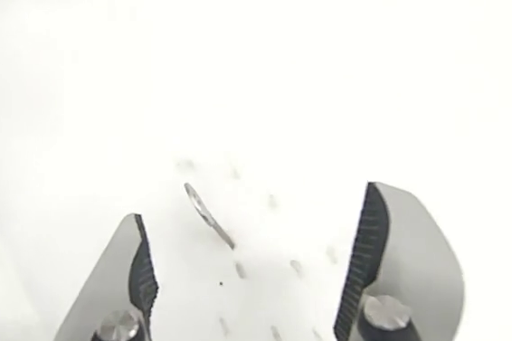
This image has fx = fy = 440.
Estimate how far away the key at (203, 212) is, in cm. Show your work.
Actual size ≈ 3.3 cm
Edges: (183, 185), (232, 249)
Apparent size = √((232 − 183)² + (249 − 185)²) = 81 px
Depth = focal length × actual size / apparent size = 440 × 3.3 / 81 = 17.9 cm
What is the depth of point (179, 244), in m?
0.171
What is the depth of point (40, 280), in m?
0.159
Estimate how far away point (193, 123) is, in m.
0.186
